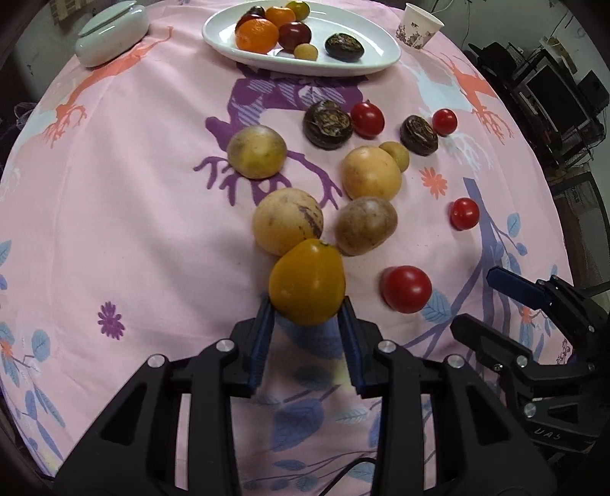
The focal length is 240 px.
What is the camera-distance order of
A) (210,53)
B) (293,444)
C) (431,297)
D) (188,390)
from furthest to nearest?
(210,53) > (431,297) > (293,444) > (188,390)

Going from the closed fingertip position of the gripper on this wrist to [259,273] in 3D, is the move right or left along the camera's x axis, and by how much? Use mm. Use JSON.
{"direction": "left", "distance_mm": 29}

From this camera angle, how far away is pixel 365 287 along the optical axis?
0.506 ft

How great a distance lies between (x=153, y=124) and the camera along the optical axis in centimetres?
15.9

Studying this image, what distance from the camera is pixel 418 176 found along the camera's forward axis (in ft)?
0.62

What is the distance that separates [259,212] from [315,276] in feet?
0.16

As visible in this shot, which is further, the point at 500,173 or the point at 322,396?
the point at 500,173

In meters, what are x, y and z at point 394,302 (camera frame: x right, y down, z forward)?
(0.058, 0.039, 0.140)

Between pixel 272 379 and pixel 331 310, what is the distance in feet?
0.22

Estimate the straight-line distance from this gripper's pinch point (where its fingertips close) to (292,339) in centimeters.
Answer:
2.8

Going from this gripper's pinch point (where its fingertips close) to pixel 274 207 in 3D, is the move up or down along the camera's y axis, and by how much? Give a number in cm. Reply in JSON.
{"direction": "up", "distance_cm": 5.3}

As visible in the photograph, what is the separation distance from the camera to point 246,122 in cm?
17.4

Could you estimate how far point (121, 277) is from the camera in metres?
0.13

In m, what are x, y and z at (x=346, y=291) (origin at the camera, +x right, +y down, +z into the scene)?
(0.027, 0.032, 0.152)

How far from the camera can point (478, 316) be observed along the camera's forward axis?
0.538ft

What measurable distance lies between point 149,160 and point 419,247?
229 millimetres

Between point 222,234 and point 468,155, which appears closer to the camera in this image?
point 222,234

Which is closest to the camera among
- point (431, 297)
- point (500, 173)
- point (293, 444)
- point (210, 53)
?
point (293, 444)

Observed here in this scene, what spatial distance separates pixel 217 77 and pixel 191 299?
211 millimetres

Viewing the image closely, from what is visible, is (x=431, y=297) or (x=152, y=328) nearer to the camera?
(x=152, y=328)

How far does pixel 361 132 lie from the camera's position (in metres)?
0.18

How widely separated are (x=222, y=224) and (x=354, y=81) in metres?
0.21

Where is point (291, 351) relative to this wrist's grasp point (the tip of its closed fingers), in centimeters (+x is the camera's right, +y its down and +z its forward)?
(-0.8, 3.3, 0.6)

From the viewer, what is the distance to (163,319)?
0.414ft

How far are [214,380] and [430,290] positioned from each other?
13.5 centimetres

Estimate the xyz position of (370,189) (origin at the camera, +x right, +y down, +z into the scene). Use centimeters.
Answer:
(4.3, -3.5, 14.9)

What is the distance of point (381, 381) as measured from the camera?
66 mm
